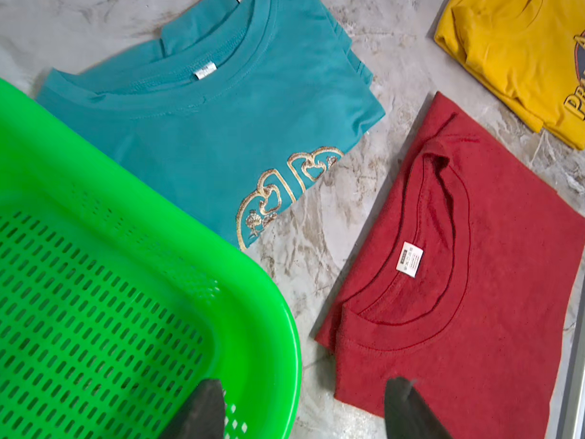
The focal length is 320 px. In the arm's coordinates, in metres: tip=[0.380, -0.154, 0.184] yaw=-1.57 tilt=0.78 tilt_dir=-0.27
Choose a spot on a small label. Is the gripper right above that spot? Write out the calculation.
Small label: at (411, 255)
Going straight down, the gripper lands at: (271, 355)
Offset right in the image ≈ 0.137 m
Offset up in the image ≈ 0.064 m
Image right, in the arm's axes = (cos(yaw), sin(yaw)) = (cos(-1.57), sin(-1.57)) = (0.001, -1.000)
Image up, in the arm's axes = (-sin(yaw), cos(yaw)) = (1.000, 0.001)
Move = offset right · image right + offset up · image up = 0.137 · (0.001, -1.000) + 0.064 · (1.000, 0.001) = (0.064, -0.137) m
Goal = tip + move = (0.380, -0.154) + (0.064, -0.137) = (0.444, -0.291) m
Length of the move = √(0.064² + (-0.137)²) = 0.151 m
Lined up (within 0.02 m)? 0.151 ≥ 0.02, so no
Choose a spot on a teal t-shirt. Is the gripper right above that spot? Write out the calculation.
Teal t-shirt: at (229, 109)
Going straight down, the gripper lands at: (271, 355)
Offset right in the image ≈ -0.030 m
Offset up in the image ≈ 0.171 m
Image right, in the arm's axes = (cos(yaw), sin(yaw)) = (cos(-1.57), sin(-1.57)) = (0.001, -1.000)
Image up, in the arm's axes = (-sin(yaw), cos(yaw)) = (1.000, 0.001)
Move = offset right · image right + offset up · image up = -0.030 · (0.001, -1.000) + 0.171 · (1.000, 0.001) = (0.171, 0.030) m
Goal = tip + move = (0.380, -0.154) + (0.171, 0.030) = (0.551, -0.124) m
Length of the move = √(0.171² + 0.030²) = 0.174 m
Lined up (within 0.02 m)? 0.174 ≥ 0.02, so no
